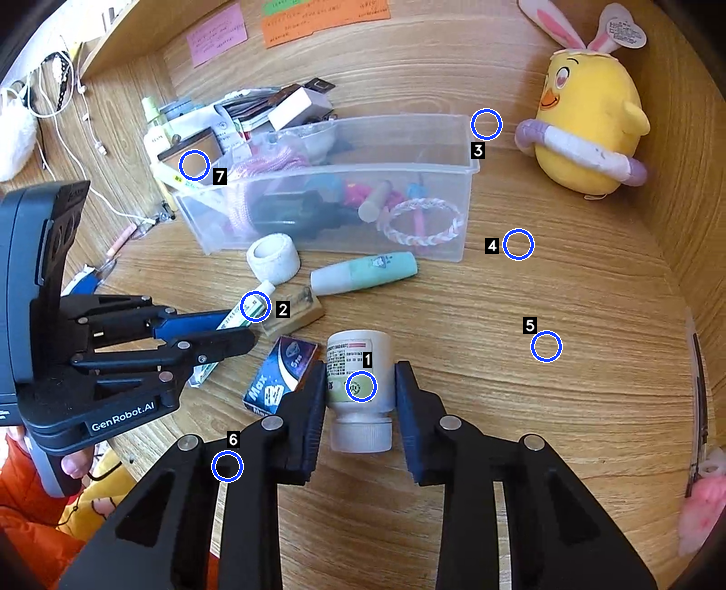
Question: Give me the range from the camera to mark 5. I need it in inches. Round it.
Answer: around 5 inches

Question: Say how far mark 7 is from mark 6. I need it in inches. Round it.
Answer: around 15 inches

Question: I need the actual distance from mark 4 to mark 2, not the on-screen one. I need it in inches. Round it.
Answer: around 8 inches

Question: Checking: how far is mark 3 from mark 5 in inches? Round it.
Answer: around 14 inches

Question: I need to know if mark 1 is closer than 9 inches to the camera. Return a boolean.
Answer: true

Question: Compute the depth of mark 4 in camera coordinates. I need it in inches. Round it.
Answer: around 8 inches

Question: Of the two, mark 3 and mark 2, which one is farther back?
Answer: mark 3

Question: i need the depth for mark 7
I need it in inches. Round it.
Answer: around 12 inches

